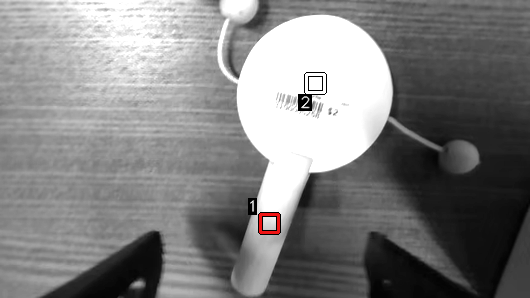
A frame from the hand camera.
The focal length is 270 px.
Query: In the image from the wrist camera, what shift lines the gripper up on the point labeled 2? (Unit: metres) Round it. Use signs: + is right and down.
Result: 0.02, -0.05
